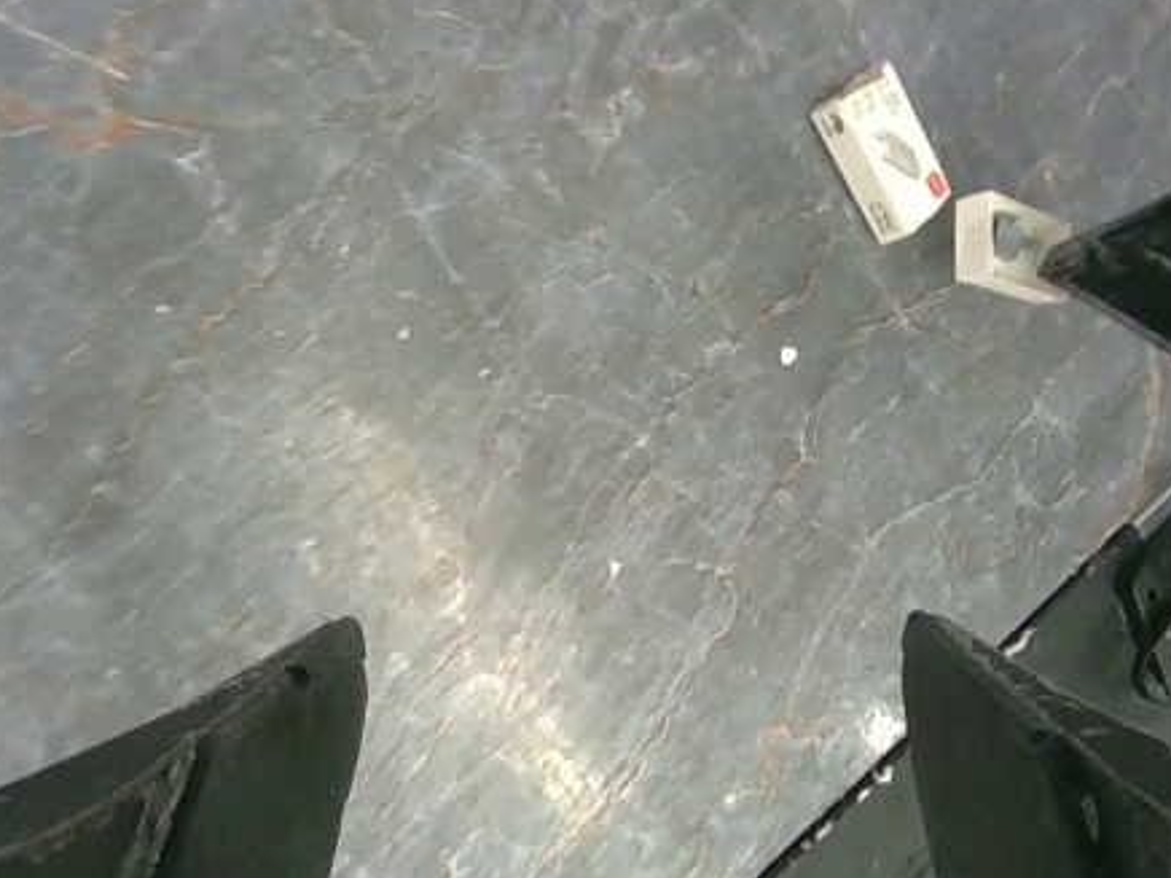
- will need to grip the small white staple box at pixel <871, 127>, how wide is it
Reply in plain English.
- Something like 0.034 metres.
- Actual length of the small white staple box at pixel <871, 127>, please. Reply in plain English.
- It measures roughly 0.054 metres.
